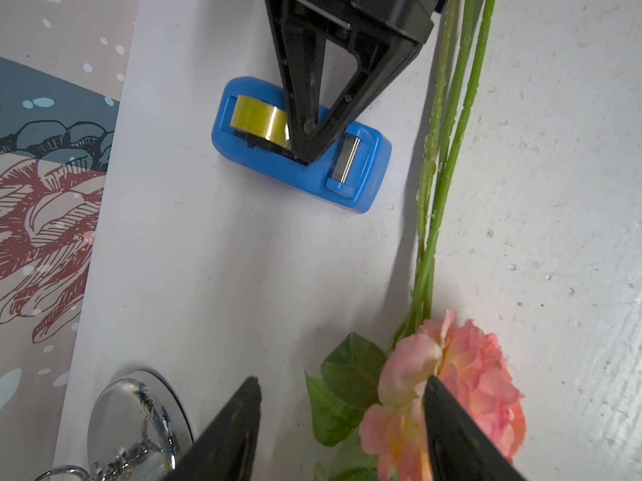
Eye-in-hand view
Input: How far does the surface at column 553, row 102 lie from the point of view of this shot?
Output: 14.3 cm
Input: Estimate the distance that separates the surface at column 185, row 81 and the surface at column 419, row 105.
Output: 23.7 cm
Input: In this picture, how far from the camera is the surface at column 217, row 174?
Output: 26.1 cm
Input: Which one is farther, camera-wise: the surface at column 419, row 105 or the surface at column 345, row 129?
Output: the surface at column 419, row 105
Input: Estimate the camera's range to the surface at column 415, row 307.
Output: 16.1 cm
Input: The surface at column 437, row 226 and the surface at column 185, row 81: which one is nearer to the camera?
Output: the surface at column 437, row 226
